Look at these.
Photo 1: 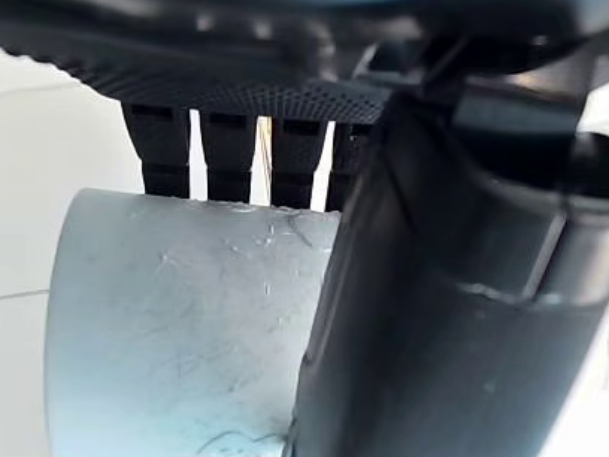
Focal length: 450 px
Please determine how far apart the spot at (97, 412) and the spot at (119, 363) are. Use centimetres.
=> Just about 1.2 centimetres.
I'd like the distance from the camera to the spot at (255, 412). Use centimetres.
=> Roughly 10.4 centimetres.
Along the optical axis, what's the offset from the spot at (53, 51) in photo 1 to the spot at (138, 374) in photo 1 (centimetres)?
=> That's about 3.3 centimetres.
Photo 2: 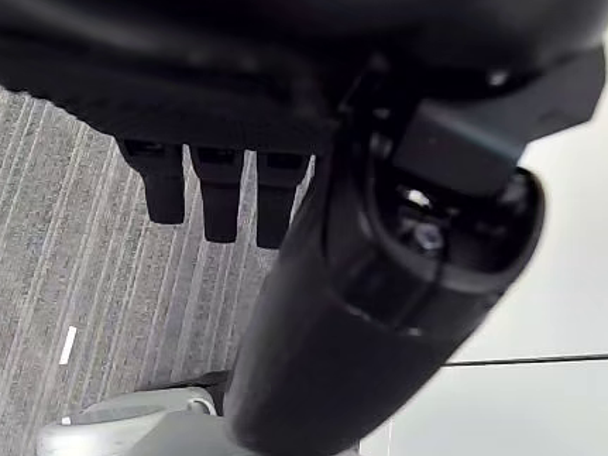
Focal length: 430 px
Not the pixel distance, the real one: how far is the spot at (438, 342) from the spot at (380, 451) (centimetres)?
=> My estimate is 57.5 centimetres.
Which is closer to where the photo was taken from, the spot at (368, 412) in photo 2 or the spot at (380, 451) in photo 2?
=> The spot at (368, 412) in photo 2, I think.
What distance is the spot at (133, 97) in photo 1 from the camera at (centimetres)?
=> Roughly 8.8 centimetres.
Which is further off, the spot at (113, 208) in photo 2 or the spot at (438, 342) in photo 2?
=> My answer is the spot at (113, 208) in photo 2.
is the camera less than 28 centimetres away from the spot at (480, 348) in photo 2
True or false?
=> False.
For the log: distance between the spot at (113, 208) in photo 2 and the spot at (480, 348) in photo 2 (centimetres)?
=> Best guess: 52.5 centimetres.
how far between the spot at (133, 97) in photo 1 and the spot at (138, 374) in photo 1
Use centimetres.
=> They're about 5.9 centimetres apart.
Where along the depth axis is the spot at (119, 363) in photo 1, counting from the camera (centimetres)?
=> Estimated at 10.0 centimetres.
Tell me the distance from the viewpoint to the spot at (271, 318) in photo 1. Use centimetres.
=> I'd estimate 10.7 centimetres.
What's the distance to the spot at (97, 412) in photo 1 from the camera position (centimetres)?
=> Roughly 10.0 centimetres.
